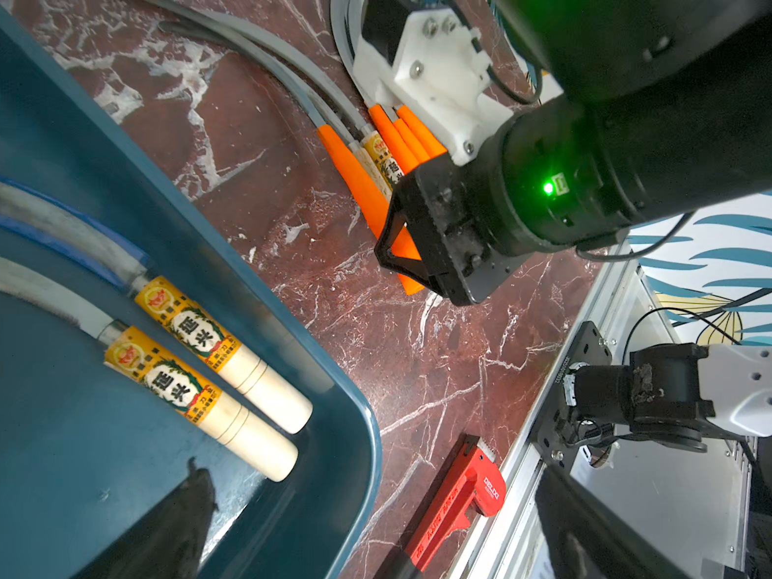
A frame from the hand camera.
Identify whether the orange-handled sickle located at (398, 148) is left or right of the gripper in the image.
right
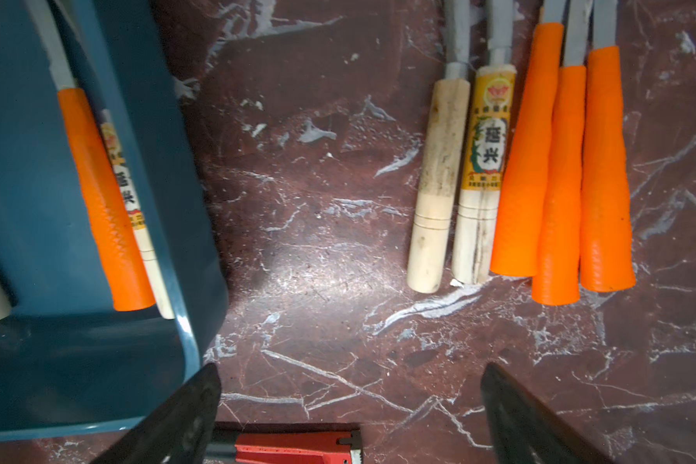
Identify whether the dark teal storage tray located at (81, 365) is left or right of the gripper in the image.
left
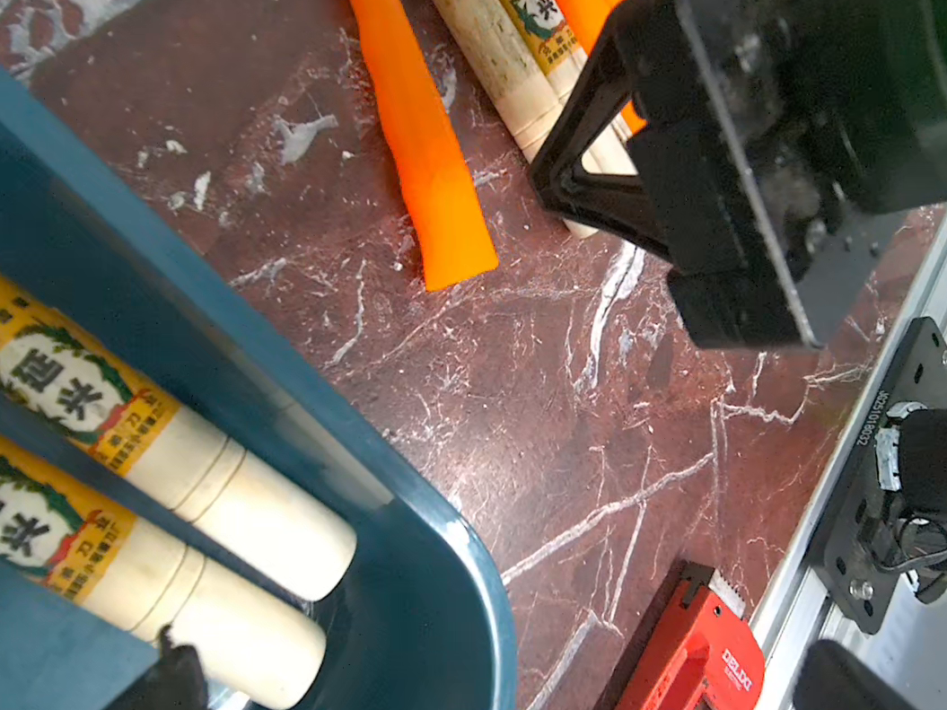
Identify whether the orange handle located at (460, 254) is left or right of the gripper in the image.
left
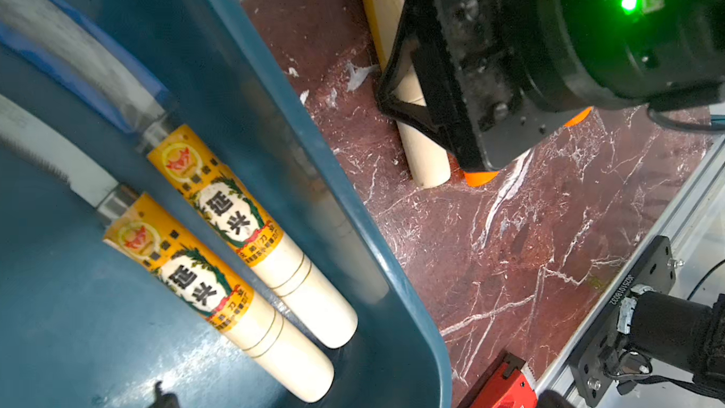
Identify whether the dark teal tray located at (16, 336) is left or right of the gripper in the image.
left
